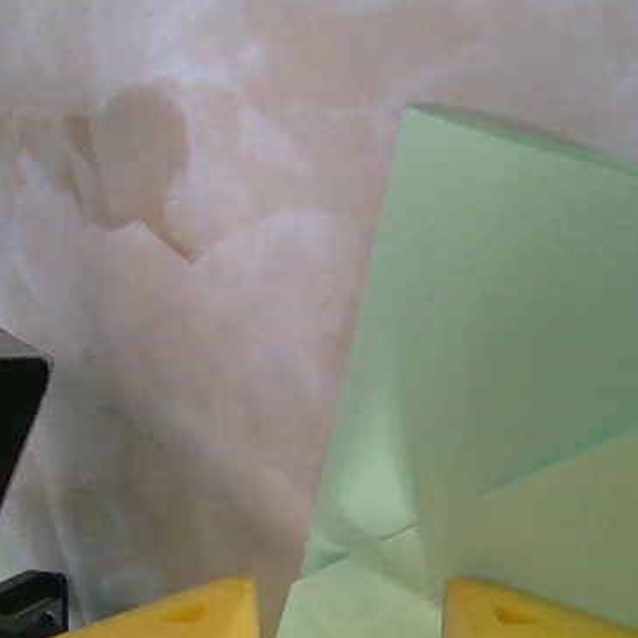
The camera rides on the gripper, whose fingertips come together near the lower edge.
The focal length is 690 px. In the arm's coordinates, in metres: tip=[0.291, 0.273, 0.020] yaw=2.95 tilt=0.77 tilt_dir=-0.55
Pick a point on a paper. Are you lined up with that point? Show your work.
Paper: pixel (628, 392)
Where the gripper would land if lowered vertically: (386, 592)
Gap right in the picture ≈ 0.032 m
Gap up in the picture ≈ 0.036 m
Picture right, in the arm's axes = (cos(yaw), sin(yaw)) = (cos(2.95), sin(2.95)) = (-0.982, 0.190)
Picture up, in the arm's axes = (-sin(yaw), cos(yaw)) = (-0.190, -0.982)
Move = gap right × picture right + gap up × picture up = 0.032 × (-0.982, 0.190) + 0.036 × (-0.190, -0.982) = (-0.038, -0.029) m
Target = tip + move = (0.291, 0.273) + (-0.038, -0.029) = (0.253, 0.244) m
Distance to move = √((-0.038)² + (-0.029)²) = 0.048 m
Lined up (within 0.02 m)? 0.048 ≥ 0.02, so no
